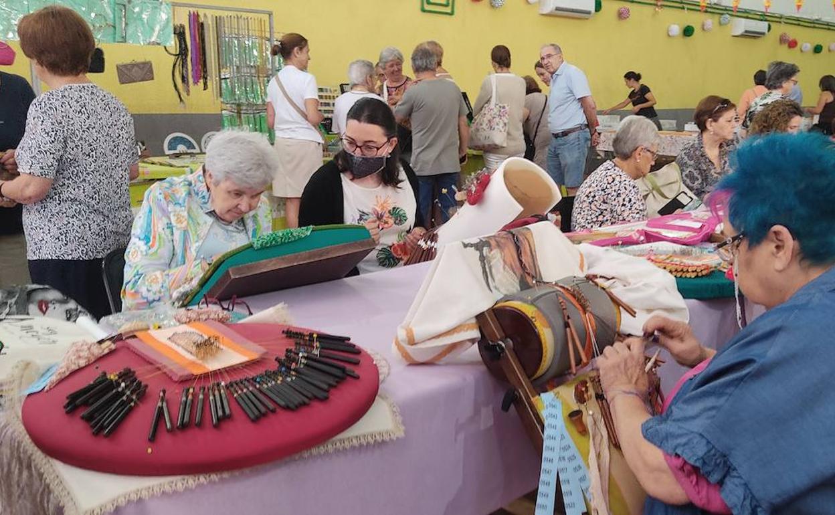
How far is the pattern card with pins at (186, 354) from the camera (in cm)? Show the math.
Edge pixels: (128, 340), (265, 351)
Actual span ≈ 25.4 cm
Span in pixels = √((265 - 128)² + (351 - 340)²) = 137 px
Focal length ≈ 670 px
Distance from the camera = focal length × actual span / span in pixels = 670 × 25.4 / 137 = 124.2 cm
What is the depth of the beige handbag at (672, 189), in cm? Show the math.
Edge pixels: (646, 215), (693, 193)
Actual span ≈ 27.1 cm
Span in pixels = √((693 - 646)² + (215 - 193)²) = 52 px
Distance from the camera = focal length × actual span / span in pixels = 670 × 27.1 / 52 = 349.2 cm
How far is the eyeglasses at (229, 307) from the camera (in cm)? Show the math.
Edge pixels: (201, 300), (253, 312)
Actual span ≈ 14.1 cm
Span in pixels = √((253 - 201)² + (312 - 300)²) = 53 px
Distance from the camera = focal length × actual span / span in pixels = 670 × 14.1 / 53 = 178.2 cm
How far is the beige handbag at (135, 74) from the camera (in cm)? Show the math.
Edge pixels: (116, 74), (153, 69)
Actual span ≈ 27.0 cm
Span in pixels = √((153 - 116)² + (74 - 69)²) = 37 px
Distance from the camera = focal length × actual span / span in pixels = 670 × 27.0 / 37 = 488.9 cm
